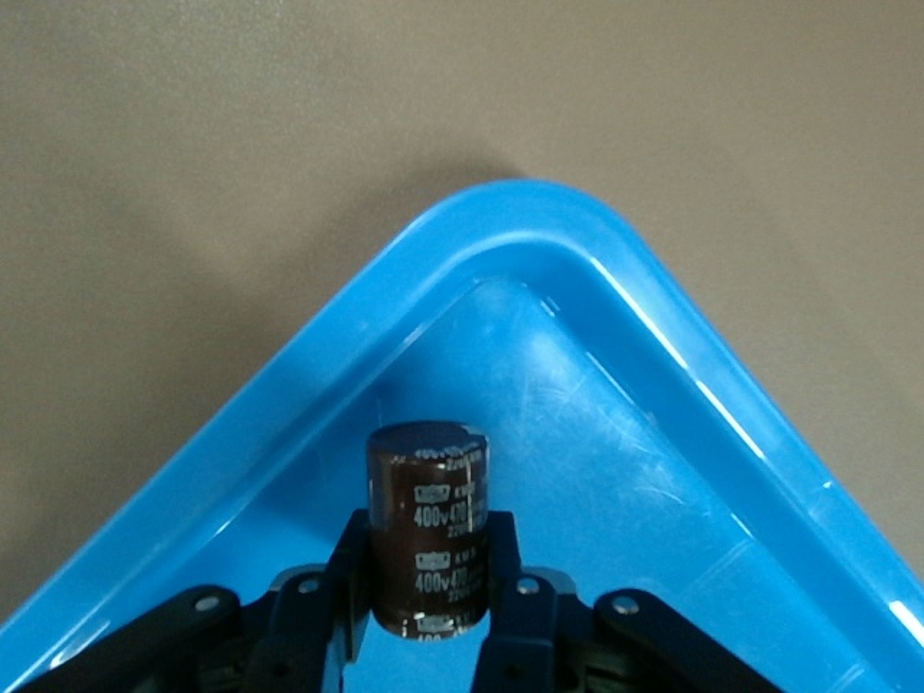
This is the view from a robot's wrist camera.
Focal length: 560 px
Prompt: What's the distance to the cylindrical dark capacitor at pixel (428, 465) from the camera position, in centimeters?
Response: 11.9 cm

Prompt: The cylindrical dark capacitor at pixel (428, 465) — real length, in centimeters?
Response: 5.0 cm

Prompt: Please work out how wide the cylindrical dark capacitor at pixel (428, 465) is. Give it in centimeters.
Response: 2.6 cm

